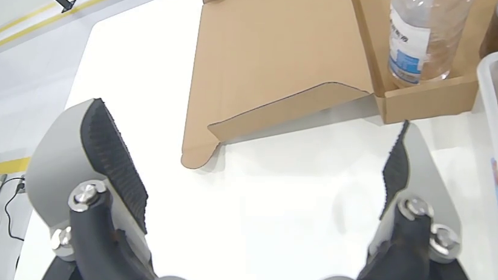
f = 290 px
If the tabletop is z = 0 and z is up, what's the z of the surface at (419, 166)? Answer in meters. 0.223 metres
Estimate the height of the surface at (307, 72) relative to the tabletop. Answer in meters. 0.049 metres
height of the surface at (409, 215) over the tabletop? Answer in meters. 0.236 metres
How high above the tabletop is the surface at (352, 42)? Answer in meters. 0.065 metres
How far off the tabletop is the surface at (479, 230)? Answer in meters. 0.000 metres
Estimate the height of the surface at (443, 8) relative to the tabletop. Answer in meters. 0.134 metres
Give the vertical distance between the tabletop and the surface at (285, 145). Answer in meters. 0.000 metres
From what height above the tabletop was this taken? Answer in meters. 0.334 metres
